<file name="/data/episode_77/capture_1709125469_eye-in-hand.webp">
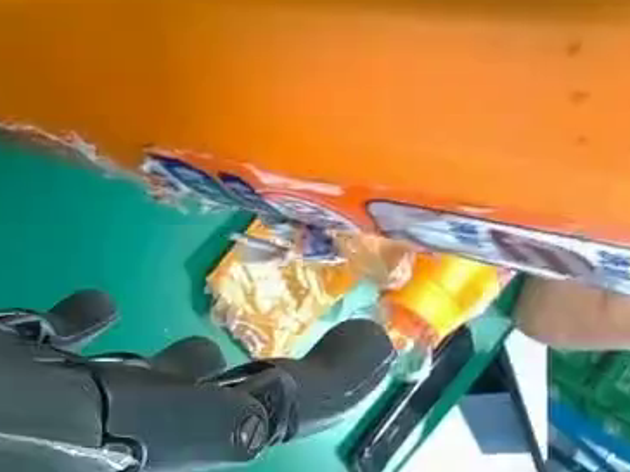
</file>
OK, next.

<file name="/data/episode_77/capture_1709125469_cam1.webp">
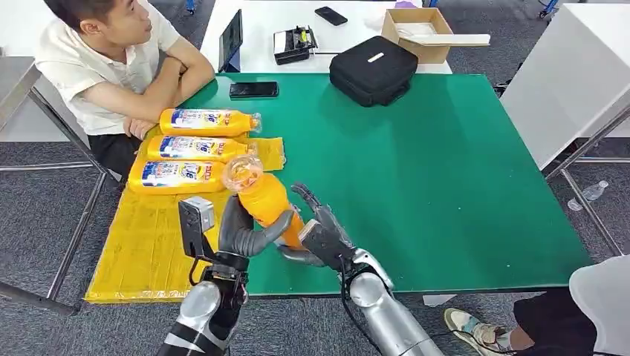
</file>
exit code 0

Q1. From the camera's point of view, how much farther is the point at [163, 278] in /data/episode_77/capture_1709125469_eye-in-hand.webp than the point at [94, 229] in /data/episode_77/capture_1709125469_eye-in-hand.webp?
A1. 0.051 metres

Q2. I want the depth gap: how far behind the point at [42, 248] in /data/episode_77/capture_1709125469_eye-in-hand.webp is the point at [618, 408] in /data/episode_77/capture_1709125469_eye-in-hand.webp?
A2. 2.157 metres

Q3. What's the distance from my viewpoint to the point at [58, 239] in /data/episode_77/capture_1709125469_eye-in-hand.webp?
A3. 0.322 metres

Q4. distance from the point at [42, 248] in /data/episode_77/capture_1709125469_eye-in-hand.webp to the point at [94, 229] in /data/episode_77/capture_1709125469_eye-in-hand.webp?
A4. 0.027 metres

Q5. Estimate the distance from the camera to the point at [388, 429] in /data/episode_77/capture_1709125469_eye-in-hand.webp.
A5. 0.686 metres

